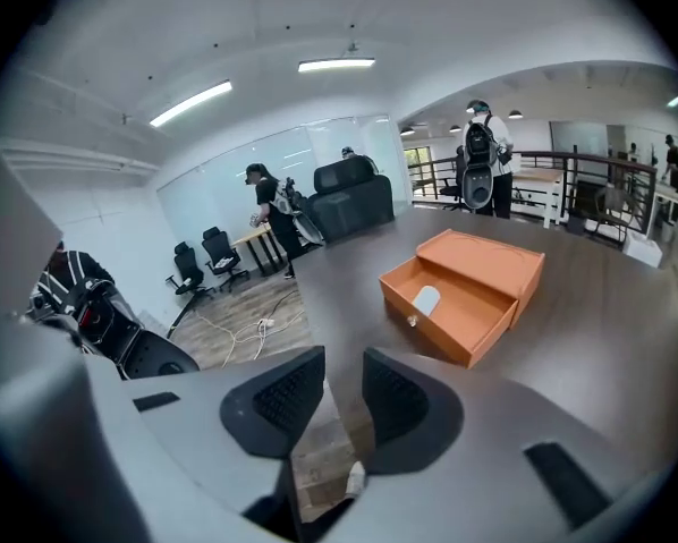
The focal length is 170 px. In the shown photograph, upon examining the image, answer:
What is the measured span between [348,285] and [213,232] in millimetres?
3440

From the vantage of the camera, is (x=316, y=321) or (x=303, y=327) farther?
(x=303, y=327)

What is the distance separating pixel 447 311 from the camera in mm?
302

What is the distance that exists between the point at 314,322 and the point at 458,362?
1.020 ft

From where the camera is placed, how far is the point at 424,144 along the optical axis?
4252mm

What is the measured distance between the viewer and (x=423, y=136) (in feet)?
13.594

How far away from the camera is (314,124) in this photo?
2757mm

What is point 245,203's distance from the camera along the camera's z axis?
2917 millimetres

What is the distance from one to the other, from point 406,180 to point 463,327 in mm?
4489

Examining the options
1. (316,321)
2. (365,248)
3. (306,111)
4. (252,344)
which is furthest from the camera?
(306,111)

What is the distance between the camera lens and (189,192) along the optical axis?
2.475 metres

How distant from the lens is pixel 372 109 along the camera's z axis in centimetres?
292.4

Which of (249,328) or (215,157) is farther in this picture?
(215,157)

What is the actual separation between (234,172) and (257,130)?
926 millimetres

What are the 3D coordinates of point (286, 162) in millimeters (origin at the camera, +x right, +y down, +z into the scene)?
(-1024, -2097, 2888)

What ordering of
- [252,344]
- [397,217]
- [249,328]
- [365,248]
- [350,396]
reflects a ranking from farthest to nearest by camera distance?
[249,328]
[252,344]
[397,217]
[365,248]
[350,396]

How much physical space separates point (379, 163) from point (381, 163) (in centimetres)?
6.4

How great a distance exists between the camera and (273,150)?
2735 mm

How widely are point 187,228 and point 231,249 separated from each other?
1047mm

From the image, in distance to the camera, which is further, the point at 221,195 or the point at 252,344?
the point at 221,195

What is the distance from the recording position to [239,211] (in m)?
2.929

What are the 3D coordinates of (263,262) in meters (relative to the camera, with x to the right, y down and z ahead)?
(-1.510, -0.177, 3.267)

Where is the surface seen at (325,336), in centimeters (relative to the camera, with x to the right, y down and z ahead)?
(-2.8, 14.1, 36.1)
